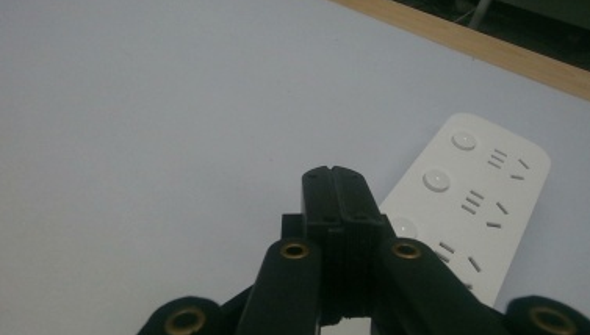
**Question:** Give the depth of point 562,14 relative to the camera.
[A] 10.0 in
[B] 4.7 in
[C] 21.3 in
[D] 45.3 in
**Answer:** D

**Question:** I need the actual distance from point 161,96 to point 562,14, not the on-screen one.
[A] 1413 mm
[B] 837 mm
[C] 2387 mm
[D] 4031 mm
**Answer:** A

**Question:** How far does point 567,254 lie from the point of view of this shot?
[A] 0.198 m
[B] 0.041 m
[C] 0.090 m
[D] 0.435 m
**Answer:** A

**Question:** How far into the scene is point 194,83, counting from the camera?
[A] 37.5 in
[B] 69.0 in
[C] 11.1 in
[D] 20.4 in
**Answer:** C

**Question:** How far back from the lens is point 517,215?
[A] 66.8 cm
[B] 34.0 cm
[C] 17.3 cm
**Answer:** C

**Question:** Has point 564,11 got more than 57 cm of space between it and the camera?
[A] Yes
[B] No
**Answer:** A

